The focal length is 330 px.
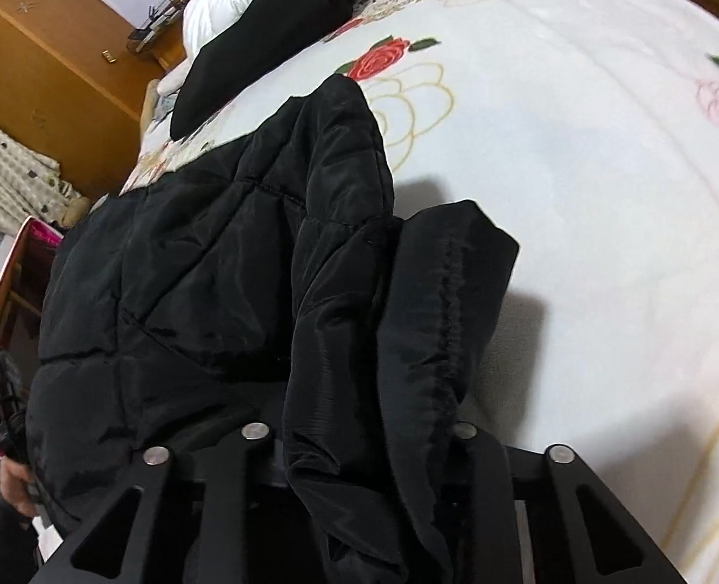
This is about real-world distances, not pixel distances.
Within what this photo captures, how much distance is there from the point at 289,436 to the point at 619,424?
11.0 centimetres

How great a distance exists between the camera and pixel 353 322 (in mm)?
93

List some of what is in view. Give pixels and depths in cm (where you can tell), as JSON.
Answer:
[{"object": "black quilted puffer jacket", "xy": [207, 274]}, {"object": "long black pillow", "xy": [261, 42], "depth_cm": 49.1}]

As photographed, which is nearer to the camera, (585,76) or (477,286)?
(477,286)

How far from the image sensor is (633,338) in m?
0.093

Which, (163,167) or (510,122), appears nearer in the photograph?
(510,122)

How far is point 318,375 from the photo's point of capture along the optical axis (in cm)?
8.5

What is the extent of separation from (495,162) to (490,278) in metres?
0.107

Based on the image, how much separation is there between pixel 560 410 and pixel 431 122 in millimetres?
201

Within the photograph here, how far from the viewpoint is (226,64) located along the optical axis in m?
0.526

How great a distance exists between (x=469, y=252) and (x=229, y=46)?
2.325 ft

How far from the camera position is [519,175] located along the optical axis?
153 millimetres

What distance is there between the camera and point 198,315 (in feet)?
0.480

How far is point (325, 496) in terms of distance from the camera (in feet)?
0.213

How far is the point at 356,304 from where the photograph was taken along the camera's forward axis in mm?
96

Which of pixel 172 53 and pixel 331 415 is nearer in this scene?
pixel 331 415

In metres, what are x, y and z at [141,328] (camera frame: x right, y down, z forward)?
(-0.116, 0.020, 0.149)

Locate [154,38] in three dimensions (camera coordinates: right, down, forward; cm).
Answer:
(-97.2, -119.7, 99.0)
